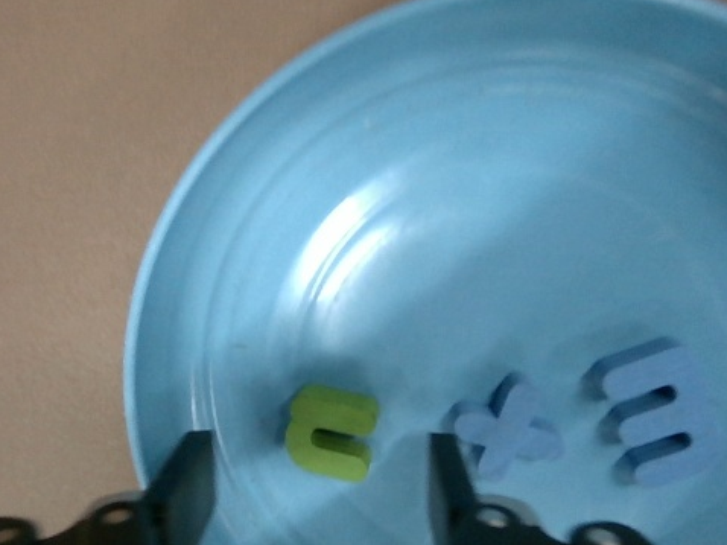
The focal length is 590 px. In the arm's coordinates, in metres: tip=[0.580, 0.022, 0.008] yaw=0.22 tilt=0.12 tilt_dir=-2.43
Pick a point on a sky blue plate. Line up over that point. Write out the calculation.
Sky blue plate: at (542, 175)
Where the gripper would land: (319, 480)
Error right in the picture ≈ 0.060 m
Error up in the picture ≈ 0.084 m
Picture right, in the arm's axes = (cos(yaw), sin(yaw)) = (cos(0.22), sin(0.22)) = (0.976, 0.218)
Picture up, in the arm's axes = (-sin(yaw), cos(yaw)) = (-0.218, 0.976)
Move = error right × picture right + error up × picture up = 0.060 × (0.976, 0.218) + 0.084 × (-0.218, 0.976) = (0.040, 0.095) m
Target = tip + move = (0.580, 0.022) + (0.040, 0.095) = (0.620, 0.117) m
Distance to move = √(0.040² + 0.095²) = 0.103 m
Lined up to begin with (within 0.02 m)? 0.103 ≥ 0.02, so no
